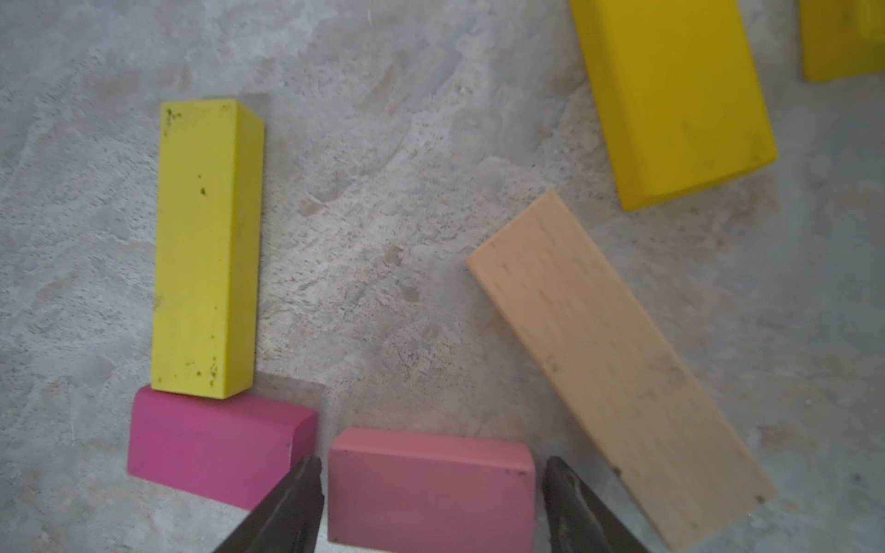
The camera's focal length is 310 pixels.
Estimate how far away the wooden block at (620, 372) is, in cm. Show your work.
True size: about 3.0 cm
Opposite edges: (570, 409), (666, 340)
Size in the image = sqrt((666 - 570)^2 + (409 - 340)^2) = 118 px
Distance = focal length * true size / size in the image = 310 * 3.0 / 118 = 7.9 cm
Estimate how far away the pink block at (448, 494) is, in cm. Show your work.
True size: about 5.8 cm
Opposite edges: (329, 487), (534, 500)
Size in the image = sqrt((534 - 329)^2 + (500 - 487)^2) = 205 px
Distance = focal length * true size / size in the image = 310 * 5.8 / 205 = 8.8 cm
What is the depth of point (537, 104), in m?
0.097
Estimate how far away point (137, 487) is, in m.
0.125
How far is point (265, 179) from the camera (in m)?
0.114
